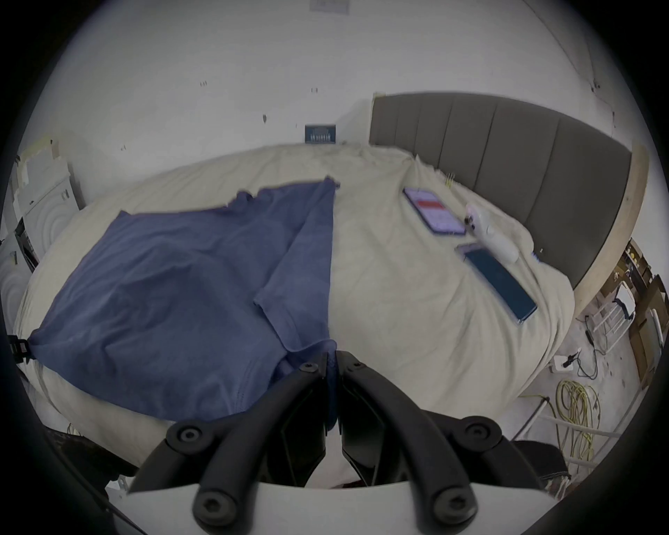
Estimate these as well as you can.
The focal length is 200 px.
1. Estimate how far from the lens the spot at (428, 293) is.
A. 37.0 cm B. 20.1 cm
B
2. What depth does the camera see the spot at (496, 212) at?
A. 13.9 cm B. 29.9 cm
B
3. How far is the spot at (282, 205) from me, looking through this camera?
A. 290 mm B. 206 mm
A
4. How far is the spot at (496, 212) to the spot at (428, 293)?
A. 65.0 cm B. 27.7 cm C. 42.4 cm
B
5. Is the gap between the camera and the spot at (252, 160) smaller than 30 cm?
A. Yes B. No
B
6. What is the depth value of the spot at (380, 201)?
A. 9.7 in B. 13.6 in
B
